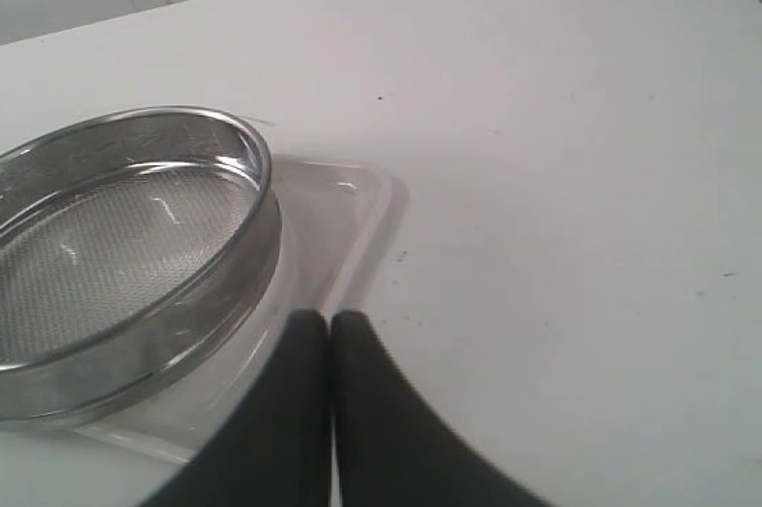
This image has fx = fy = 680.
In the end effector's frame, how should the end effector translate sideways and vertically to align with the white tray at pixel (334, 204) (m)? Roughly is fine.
right: 0.01 metres; down: 0.08 metres
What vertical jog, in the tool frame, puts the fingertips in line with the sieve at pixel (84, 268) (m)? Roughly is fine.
down: 0.11 metres
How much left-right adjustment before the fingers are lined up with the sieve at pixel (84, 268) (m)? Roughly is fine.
left: 0.13 metres
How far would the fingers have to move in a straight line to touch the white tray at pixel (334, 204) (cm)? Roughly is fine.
about 29 centimetres
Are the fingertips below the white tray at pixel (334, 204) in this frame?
yes
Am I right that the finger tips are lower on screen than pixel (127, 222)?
yes
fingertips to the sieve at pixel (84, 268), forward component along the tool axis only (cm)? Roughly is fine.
about 26 centimetres
